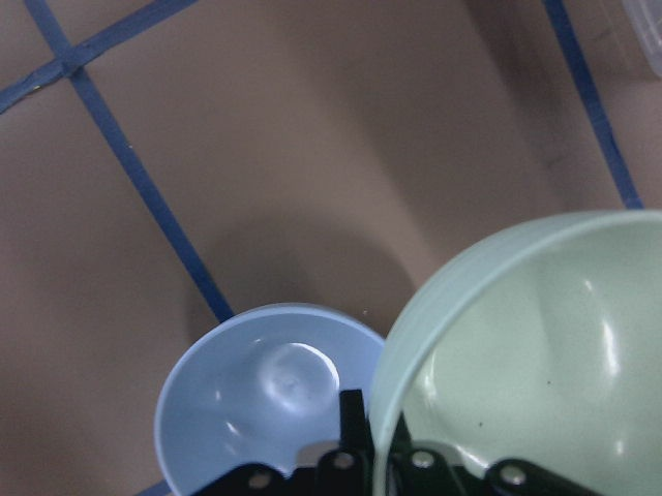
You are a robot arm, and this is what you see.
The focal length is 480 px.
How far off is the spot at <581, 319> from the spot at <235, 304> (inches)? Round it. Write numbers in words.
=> seven inches
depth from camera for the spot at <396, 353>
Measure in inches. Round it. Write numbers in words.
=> six inches
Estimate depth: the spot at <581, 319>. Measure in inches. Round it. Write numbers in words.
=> seven inches
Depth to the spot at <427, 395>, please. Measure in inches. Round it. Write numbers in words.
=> seven inches
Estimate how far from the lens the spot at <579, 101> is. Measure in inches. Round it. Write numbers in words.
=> eleven inches
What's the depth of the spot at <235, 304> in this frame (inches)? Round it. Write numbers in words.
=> eleven inches
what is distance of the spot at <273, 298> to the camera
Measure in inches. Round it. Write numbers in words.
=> eleven inches
